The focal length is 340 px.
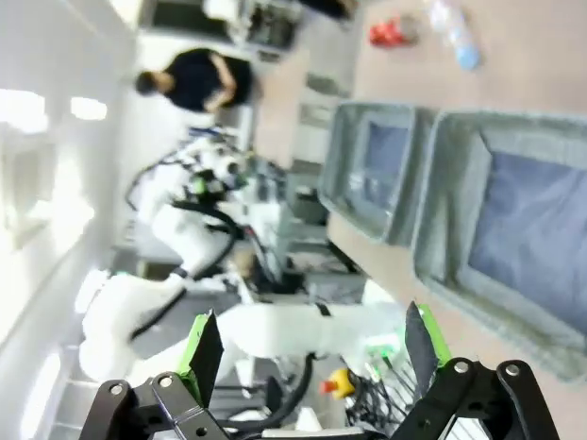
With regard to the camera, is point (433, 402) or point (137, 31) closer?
point (433, 402)

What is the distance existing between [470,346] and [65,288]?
12.416ft

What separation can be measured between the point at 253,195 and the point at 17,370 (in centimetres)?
226.0

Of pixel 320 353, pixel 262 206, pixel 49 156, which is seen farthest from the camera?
pixel 49 156

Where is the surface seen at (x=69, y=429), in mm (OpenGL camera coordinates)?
(-1916, -1769, -2099)

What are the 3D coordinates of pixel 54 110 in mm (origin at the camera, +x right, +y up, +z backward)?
(-2181, 1019, -2512)

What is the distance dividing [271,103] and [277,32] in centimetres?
287.8

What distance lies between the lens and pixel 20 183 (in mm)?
2026

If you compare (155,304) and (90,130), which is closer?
(155,304)

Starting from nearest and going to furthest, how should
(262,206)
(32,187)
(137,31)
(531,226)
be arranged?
(531,226) < (262,206) < (32,187) < (137,31)

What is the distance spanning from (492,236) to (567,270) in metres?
0.121

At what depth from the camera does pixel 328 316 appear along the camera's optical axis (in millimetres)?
749

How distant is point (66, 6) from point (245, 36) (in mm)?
2567

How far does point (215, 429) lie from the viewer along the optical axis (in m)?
0.077

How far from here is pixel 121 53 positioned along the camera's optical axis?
4.436m

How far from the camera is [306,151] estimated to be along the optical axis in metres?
1.732

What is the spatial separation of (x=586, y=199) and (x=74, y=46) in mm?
3842

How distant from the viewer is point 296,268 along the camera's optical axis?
1913 mm

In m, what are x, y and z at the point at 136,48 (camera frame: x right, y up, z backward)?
(-2.648, 2.912, -4.937)

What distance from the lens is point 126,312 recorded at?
71.4cm

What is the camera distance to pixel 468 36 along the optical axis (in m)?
0.426

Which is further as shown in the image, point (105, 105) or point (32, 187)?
point (105, 105)

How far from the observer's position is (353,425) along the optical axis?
84.5 centimetres
